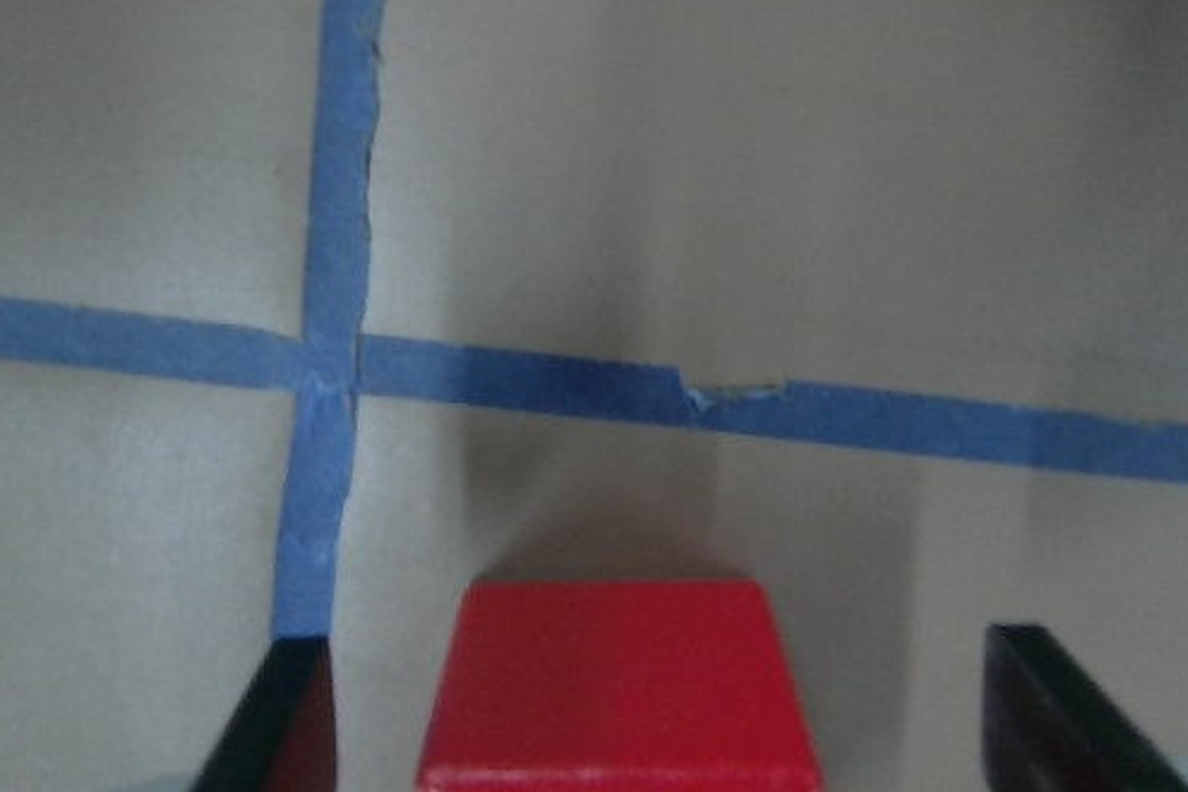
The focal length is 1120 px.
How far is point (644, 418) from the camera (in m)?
0.174
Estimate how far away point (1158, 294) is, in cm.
16.8
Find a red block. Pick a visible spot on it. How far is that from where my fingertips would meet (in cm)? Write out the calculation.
Where the fingertips would meet: pixel (650, 658), depth ≈ 16.0 cm
Red block: pixel (620, 706), depth ≈ 14.8 cm
Forward = object depth - fingertip depth = 14.8 - 16.0 = -1.2 cm
Right of the fingertips ≈ -0.5 cm
Down from the fingertips ≈ 0.2 cm
Total distance = sqrt(forward^2 + right^2 + down^2) = sqrt((-1.2)^2 + (-0.5)^2 + 0.2^2) = 1.3 cm
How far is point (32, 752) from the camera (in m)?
0.188
